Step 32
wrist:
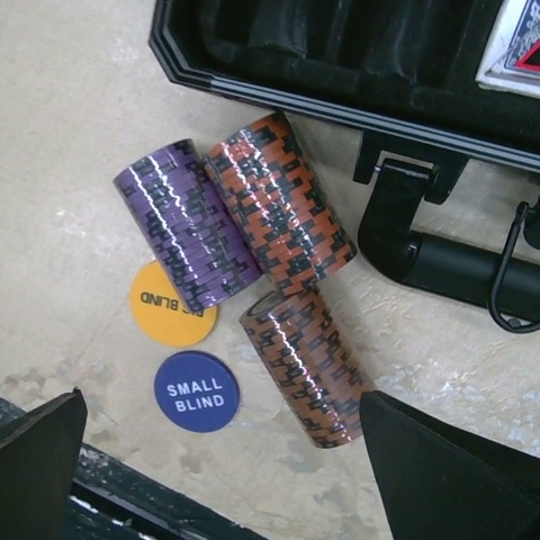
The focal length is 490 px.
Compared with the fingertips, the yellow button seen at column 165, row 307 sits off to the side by 0.03 m to the left.
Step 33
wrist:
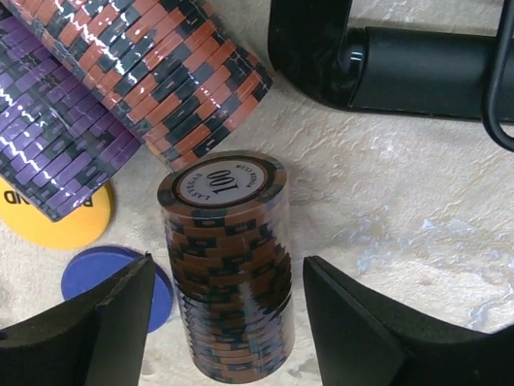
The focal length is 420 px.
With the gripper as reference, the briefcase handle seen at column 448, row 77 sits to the right.
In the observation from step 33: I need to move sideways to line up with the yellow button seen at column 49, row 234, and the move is 0.07 m to the left.
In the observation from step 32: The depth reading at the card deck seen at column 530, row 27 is 0.16 m.
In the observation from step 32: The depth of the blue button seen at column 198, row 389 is 0.26 m.
